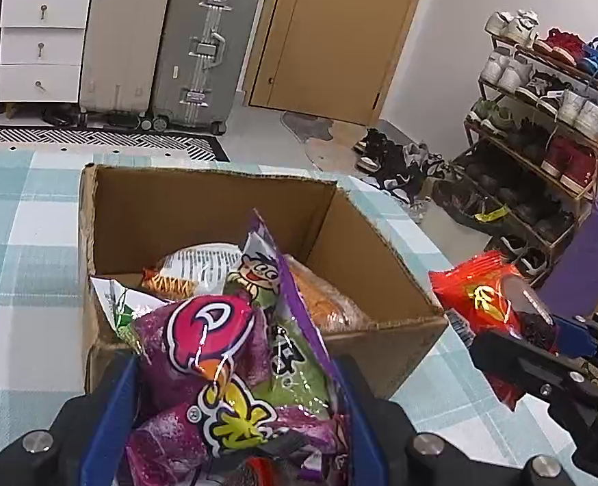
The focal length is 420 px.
Query: Give the depth of the surface at column 124, row 113 relative to the camera.
Result: 1.98 m
Query: How much distance separates the camera from the surface at column 535, row 56?
Result: 2.00 m
Query: So how far away from us is the surface at column 372, row 411 in this picture?
Result: 0.09 m
Query: Camera-wise, the surface at column 509, row 55 or the surface at column 339, row 88, which is closer?
Result: the surface at column 509, row 55
